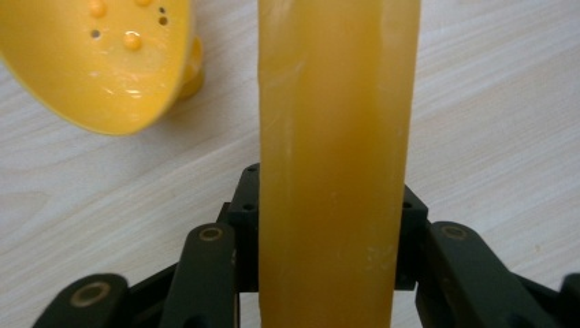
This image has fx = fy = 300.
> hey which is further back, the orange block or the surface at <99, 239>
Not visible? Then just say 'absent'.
The surface at <99, 239>.
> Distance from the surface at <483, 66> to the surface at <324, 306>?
Approx. 0.18 m.
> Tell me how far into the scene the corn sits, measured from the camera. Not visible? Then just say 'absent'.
absent
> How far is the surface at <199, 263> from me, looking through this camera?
Approx. 0.06 m.
